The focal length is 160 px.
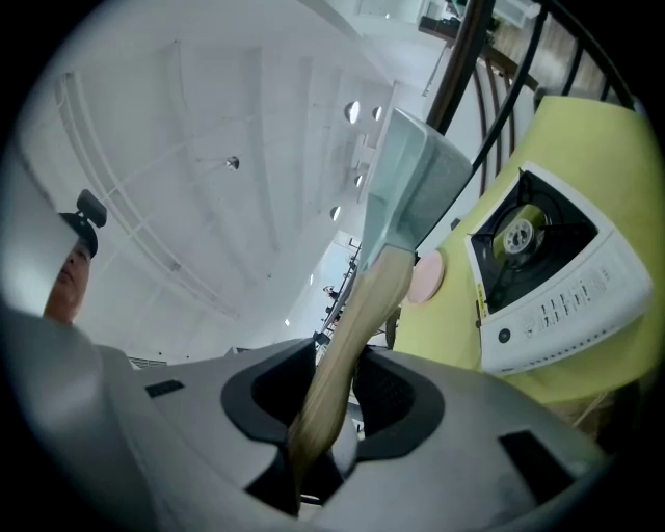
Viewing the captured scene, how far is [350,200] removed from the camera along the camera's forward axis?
271.64 inches

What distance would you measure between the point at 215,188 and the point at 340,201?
17.671ft

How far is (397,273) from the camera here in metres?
0.086

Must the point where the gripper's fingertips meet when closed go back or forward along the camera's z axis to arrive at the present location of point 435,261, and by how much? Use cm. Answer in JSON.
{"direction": "forward", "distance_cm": 47.5}

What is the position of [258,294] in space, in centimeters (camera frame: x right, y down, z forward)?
(-253.8, 108.8, 497.2)

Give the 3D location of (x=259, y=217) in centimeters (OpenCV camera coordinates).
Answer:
(-198.4, -121.7, 390.9)

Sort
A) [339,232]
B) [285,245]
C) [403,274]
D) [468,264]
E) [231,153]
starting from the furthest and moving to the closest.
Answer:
[339,232]
[285,245]
[231,153]
[468,264]
[403,274]

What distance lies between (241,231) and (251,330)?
3319mm

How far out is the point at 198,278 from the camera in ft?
8.786

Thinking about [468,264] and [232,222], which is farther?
[232,222]

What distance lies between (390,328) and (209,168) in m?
3.590

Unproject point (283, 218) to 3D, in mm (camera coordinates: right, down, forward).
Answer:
(-1631, -1447, 4907)

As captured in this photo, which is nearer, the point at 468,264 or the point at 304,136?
the point at 468,264

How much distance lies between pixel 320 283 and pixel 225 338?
400.9 centimetres

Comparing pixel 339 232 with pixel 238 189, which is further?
pixel 339 232

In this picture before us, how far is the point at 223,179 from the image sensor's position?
2.483 metres

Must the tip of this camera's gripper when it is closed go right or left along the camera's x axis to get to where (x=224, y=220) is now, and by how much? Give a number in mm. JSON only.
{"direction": "left", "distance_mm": 2336}

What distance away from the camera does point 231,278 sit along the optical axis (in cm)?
375.6

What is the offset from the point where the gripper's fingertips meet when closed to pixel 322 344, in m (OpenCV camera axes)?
(-0.252, 2.041, 3.616)

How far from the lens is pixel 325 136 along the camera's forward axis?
15.288 ft

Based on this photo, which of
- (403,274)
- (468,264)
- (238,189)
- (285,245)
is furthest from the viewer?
(285,245)

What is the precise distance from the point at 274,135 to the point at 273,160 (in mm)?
622

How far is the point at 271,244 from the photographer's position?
494.2 cm

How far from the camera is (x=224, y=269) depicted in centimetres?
343.2

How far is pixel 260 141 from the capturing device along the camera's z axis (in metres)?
2.770

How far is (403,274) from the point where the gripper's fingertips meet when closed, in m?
0.070

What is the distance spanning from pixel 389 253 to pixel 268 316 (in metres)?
5.769
